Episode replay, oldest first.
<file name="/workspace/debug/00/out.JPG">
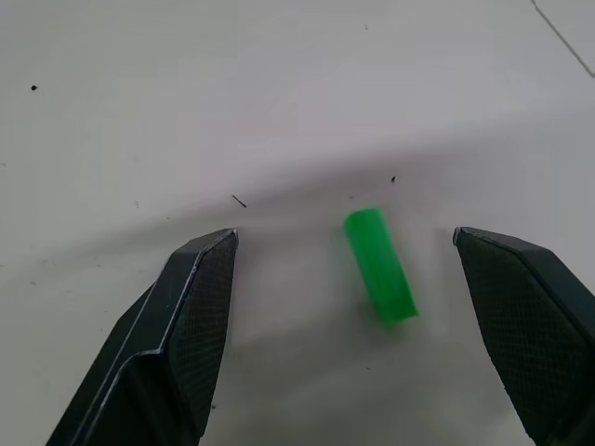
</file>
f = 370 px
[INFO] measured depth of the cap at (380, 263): 10.6 centimetres
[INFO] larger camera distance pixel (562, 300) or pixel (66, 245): Pixel (66, 245)
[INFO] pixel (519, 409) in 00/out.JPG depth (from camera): 7.2 centimetres
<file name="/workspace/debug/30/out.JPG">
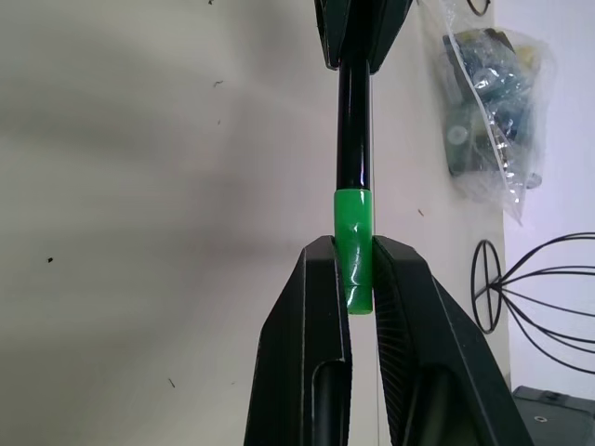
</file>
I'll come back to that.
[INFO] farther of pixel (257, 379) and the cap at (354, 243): The cap at (354, 243)
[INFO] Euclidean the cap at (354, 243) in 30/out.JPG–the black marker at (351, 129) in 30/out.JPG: 3.7 centimetres
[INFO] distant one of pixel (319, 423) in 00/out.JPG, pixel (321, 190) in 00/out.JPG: Pixel (321, 190) in 00/out.JPG
